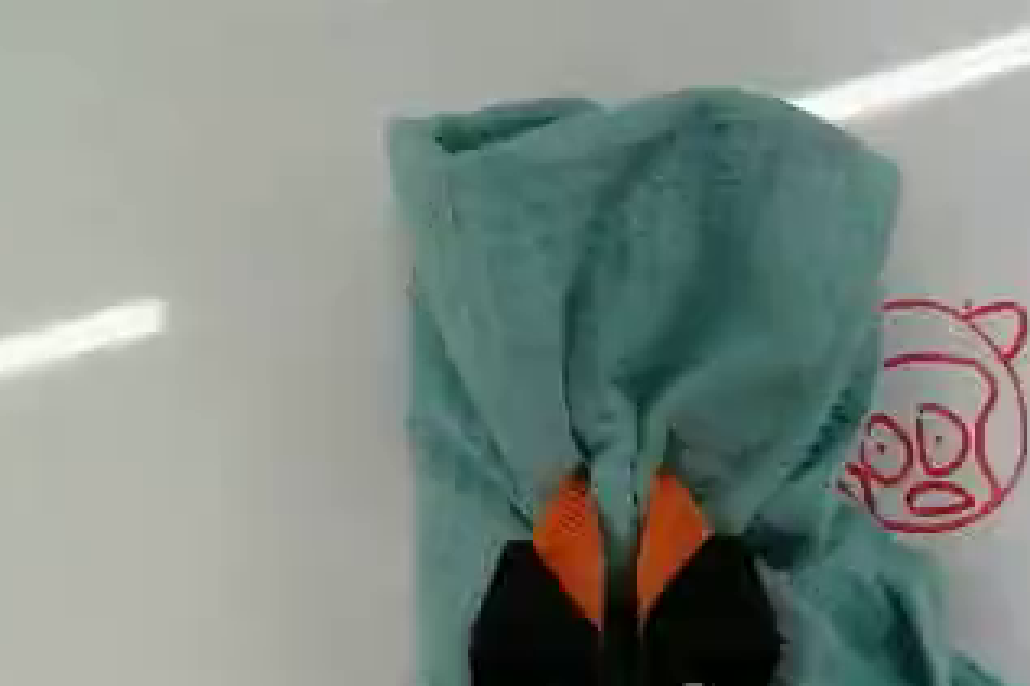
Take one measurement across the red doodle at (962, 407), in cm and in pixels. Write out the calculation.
Physical size: about 6.8 cm
Opposite edges: (933, 536), (987, 301)
Size in the image = sqrt((987 - 933)^2 + (536 - 301)^2) = 241 px
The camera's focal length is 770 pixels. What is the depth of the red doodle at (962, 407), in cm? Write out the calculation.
Depth = focal length * physical size / size in the image = 770 * 6.8 / 241 = 21.7 cm
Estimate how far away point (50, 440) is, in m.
0.225
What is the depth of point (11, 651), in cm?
21.6
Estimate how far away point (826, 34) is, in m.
0.232
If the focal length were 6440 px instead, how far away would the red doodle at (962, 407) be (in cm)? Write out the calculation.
Depth = focal length * physical size / size in the image = 6440 * 6.8 / 241 = 181.7 cm
